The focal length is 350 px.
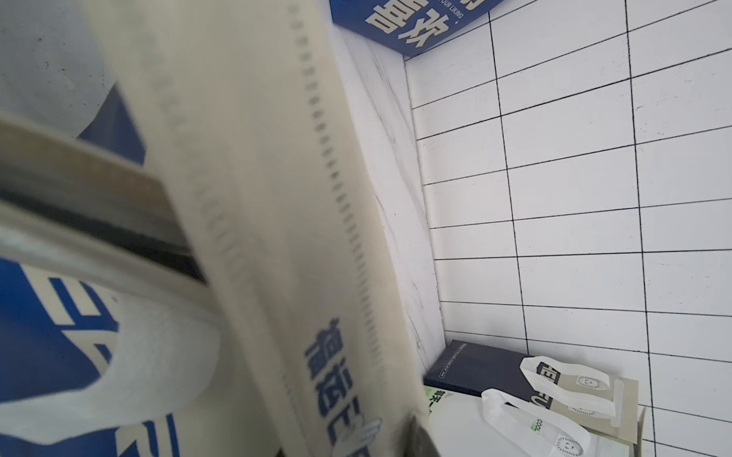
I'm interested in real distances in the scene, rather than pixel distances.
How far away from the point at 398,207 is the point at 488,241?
173 millimetres

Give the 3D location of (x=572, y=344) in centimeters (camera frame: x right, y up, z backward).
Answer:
(32.5, -17.2, -54.9)

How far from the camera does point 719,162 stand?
42.4cm

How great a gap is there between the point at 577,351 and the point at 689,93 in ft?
1.154

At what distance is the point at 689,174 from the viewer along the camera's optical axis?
0.441 meters

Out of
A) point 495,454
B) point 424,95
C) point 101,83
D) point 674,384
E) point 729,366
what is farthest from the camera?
point 424,95

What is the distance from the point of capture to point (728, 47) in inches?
16.06

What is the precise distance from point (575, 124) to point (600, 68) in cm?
6.7

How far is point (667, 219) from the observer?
0.459m

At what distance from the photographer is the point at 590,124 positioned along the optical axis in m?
0.493

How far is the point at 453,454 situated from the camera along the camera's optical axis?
40.9cm

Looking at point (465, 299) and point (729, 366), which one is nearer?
point (729, 366)

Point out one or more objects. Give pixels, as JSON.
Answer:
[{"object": "white handle", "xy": [88, 398]}]

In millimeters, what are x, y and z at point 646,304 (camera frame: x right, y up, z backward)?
(385, -99, -485)

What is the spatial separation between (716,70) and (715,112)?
4.2cm

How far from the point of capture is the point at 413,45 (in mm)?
565

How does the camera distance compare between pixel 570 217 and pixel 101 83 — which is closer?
pixel 101 83

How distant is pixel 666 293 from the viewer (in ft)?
1.539
